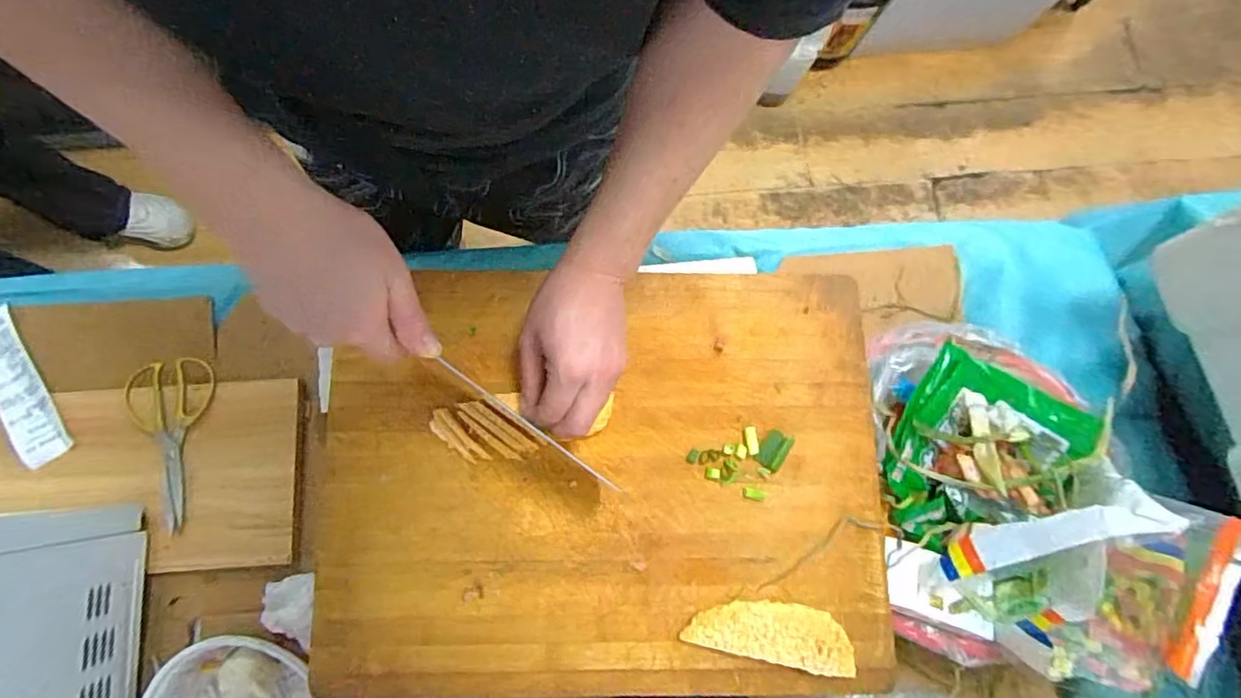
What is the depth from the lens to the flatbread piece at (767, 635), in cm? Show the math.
Opposite edges: (681, 630), (856, 672)
Actual size parallel to the image plane ≈ 13.9 cm
Apparent size = √((856 − 681)² + (672 − 630)²) = 180 px
Focal length ≈ 600 px
Depth = focal length × actual size ÷ apparent size = 600 × 13.9 ÷ 180 = 46.3 cm
